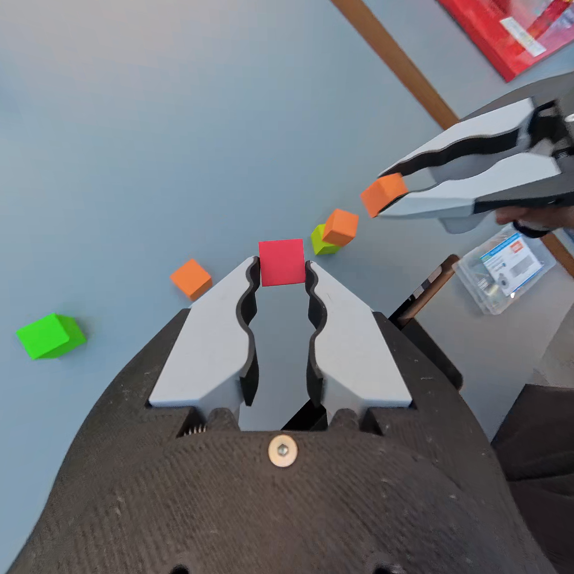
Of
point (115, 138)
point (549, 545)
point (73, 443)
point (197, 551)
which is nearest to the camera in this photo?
point (197, 551)

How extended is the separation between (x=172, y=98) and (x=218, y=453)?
369mm

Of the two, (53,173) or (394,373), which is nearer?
(394,373)

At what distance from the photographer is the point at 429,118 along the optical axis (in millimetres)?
385

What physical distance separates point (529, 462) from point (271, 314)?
0.959ft

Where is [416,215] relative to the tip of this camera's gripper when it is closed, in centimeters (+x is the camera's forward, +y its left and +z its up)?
(3.5, -10.1, 4.1)

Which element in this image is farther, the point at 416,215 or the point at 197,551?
the point at 416,215

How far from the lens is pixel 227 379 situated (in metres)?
0.07

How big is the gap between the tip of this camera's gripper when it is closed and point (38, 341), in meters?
0.20

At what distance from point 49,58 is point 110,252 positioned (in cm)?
23.5

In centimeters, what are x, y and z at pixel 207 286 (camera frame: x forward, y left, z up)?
(23.3, 7.7, 0.0)

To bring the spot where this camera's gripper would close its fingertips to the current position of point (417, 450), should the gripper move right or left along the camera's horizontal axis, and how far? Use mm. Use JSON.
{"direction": "right", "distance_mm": 29}

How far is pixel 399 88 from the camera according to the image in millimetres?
386

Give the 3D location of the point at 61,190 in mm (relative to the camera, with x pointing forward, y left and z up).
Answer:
(232, 217, 93)

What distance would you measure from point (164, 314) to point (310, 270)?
0.17 meters

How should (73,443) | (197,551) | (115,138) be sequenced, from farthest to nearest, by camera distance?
1. (115,138)
2. (73,443)
3. (197,551)

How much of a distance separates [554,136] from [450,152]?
57mm

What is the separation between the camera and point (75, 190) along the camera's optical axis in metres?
0.23

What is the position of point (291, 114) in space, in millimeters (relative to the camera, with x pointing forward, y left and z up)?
(322, -6, 231)

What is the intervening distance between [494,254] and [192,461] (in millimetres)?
406

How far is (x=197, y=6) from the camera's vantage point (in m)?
0.33

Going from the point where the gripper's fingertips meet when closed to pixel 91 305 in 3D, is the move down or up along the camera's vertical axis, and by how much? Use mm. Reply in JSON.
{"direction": "down", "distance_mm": 31}

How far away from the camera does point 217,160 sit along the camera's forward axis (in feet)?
0.92

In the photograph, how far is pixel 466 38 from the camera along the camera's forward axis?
0.43 meters

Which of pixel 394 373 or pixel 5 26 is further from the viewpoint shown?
pixel 5 26

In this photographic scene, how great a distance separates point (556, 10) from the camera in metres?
0.52

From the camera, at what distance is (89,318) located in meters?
0.21
